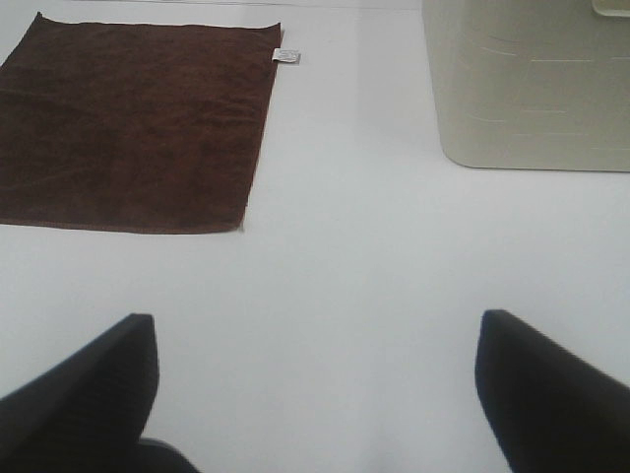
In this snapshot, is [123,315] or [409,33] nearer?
[123,315]

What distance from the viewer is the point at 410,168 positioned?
1.593 feet

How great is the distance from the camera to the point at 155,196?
0.464m

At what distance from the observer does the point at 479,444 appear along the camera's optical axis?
32.3 centimetres

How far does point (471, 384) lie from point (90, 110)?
46.1cm

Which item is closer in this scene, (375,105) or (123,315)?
(123,315)

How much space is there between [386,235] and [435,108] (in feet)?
0.607

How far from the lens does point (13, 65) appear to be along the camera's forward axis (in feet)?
1.929

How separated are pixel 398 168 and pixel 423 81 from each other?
0.145 meters

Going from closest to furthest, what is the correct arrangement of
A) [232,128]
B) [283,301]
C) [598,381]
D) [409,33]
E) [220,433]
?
[598,381] → [220,433] → [283,301] → [232,128] → [409,33]

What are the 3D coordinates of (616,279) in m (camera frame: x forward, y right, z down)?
(0.400, 0.243, 0.048)

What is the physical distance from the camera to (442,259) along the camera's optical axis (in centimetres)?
41.6

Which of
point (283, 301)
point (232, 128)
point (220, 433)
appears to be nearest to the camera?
point (220, 433)

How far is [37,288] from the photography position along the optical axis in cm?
40.6

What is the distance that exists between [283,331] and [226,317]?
47 mm

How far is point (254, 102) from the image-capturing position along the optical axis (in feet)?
1.784

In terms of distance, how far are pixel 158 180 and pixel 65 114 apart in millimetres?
150

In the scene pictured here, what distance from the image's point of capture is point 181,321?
0.384 meters

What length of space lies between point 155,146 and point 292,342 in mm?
258

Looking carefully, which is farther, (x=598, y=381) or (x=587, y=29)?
(x=587, y=29)

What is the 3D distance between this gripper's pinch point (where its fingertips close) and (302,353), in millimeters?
255

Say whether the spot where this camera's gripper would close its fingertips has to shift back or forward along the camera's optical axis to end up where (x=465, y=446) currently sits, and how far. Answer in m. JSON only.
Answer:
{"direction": "forward", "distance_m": 0.202}

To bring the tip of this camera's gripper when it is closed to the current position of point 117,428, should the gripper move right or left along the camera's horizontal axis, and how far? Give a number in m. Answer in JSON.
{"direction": "left", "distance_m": 0.039}

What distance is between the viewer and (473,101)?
0.418m

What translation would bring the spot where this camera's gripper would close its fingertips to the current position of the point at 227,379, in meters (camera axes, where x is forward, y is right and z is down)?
(0.234, -0.063, 0.083)

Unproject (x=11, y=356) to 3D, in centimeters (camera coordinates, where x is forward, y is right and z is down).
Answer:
(36.9, -22.6, 10.1)

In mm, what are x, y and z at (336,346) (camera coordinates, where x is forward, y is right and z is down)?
(369, 16, 95)
